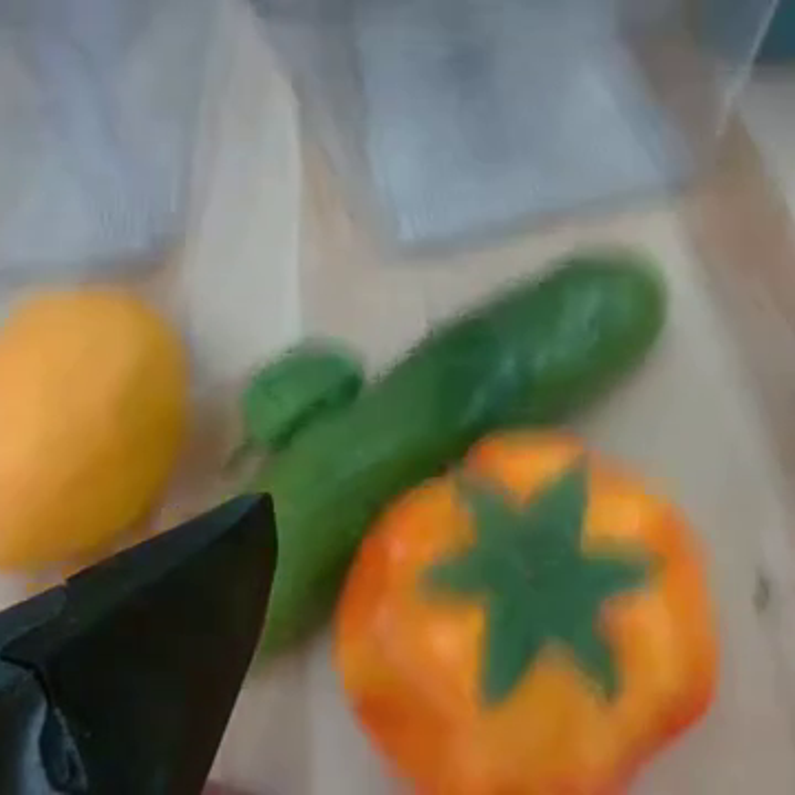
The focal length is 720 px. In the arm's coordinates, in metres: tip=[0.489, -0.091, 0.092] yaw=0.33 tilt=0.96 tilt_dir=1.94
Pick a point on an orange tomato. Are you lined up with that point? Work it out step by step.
Orange tomato: at (531, 619)
Going straight down, the gripper lands at: (539, 596)
Offset right in the image: about -0.002 m
Offset up in the image: about -0.003 m
Image right, in the arm's axes = (cos(yaw), sin(yaw)) = (cos(0.33), sin(0.33)) = (0.946, 0.324)
Image up, in the arm's axes = (-sin(yaw), cos(yaw)) = (-0.324, 0.946)
Move = offset right * image right + offset up * image up = -0.002 * (0.946, 0.324) + (-0.003) * (-0.324, 0.946) = (-0.001, -0.003) m
New position = tip + move = (0.489, -0.091) + (-0.001, -0.003) = (0.488, -0.094) m
Distance to move = sqrt((-0.001)^2 + (-0.003)^2) = 0.003 m
Lined up (within 0.02 m)? 0.003 < 0.02, so yes
